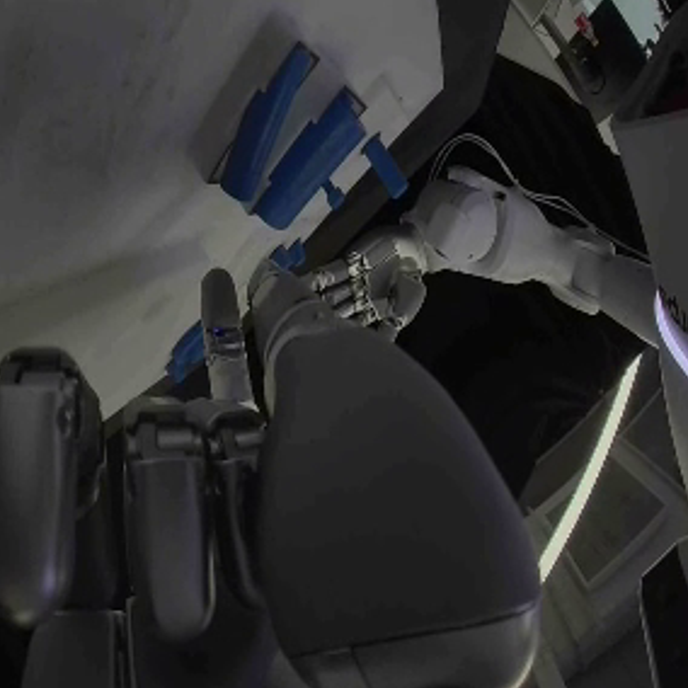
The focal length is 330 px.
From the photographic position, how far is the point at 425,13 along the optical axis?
0.15 meters

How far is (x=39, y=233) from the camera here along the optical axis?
0.07 metres

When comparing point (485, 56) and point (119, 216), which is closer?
point (119, 216)

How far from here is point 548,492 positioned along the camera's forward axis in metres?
2.38

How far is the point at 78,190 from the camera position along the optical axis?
0.07 m

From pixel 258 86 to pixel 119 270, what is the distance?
0.09m

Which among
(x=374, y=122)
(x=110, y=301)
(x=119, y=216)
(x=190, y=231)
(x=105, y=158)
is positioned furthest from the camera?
(x=374, y=122)

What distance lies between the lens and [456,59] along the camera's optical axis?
25.6 centimetres

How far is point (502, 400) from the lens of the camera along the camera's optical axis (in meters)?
1.14

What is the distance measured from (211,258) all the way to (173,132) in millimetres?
114

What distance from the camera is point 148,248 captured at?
0.428ft

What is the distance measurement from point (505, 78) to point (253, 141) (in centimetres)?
146.4

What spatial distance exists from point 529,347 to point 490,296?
0.22 metres

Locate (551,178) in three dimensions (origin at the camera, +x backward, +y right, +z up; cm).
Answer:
(-113.7, 85.0, 53.5)

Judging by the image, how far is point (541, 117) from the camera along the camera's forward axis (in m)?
1.12

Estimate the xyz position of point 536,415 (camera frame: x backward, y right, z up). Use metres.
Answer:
(-1.198, 0.784, -0.218)

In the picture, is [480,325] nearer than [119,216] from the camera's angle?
No

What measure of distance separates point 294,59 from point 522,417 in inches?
52.75

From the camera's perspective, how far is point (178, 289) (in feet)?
0.61

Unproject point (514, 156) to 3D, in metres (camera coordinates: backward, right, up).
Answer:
(-1.129, 0.682, 0.584)

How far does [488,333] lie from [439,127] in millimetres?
782

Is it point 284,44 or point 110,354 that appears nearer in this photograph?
point 284,44

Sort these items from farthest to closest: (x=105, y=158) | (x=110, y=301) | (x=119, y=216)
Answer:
(x=110, y=301) > (x=119, y=216) > (x=105, y=158)
